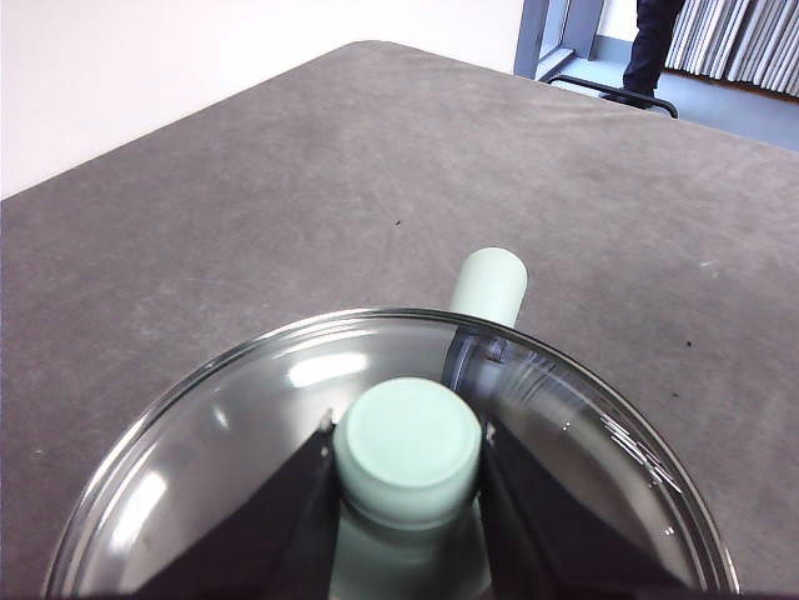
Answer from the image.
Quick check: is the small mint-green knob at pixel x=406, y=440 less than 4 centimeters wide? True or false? True
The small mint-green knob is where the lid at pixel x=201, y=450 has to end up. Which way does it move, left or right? Right
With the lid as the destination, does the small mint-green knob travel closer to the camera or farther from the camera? Farther
